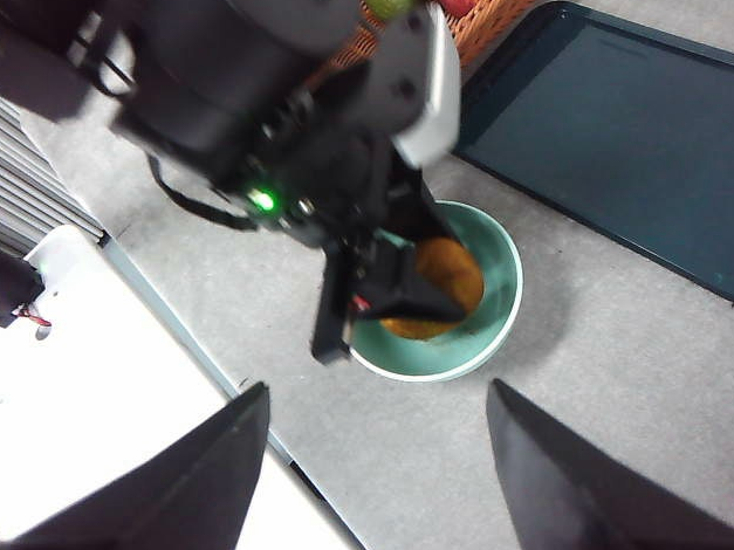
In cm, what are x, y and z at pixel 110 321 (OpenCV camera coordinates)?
(-22.7, 4.1, 47.4)

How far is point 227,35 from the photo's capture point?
0.164 metres

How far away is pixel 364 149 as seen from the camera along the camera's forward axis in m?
0.223

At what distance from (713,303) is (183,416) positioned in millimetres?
370

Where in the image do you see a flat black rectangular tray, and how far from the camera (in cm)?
(624, 119), 38.1 cm

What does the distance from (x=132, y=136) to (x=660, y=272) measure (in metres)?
0.307

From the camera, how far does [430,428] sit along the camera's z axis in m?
0.341

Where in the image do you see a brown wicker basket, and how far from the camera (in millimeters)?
(491, 22), 418 millimeters

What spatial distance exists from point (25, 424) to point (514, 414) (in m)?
0.490

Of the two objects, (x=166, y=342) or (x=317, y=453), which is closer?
(x=317, y=453)

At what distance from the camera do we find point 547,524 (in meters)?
0.088

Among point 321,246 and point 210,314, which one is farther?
point 210,314

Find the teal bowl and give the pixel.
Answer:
[507, 297]

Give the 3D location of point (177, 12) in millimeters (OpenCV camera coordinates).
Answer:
(-59, -82, 167)

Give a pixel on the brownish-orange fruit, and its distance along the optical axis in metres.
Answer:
(446,276), 0.297 metres

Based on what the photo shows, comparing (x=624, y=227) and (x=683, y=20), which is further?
(x=683, y=20)

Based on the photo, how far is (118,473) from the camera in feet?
1.325

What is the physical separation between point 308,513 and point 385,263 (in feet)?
0.623

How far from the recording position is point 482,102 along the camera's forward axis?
17.06 inches

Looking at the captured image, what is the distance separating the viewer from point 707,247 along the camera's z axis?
32.4 cm

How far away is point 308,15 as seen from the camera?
0.552 feet

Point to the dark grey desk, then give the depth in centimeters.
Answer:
[578, 400], 31.7 centimeters
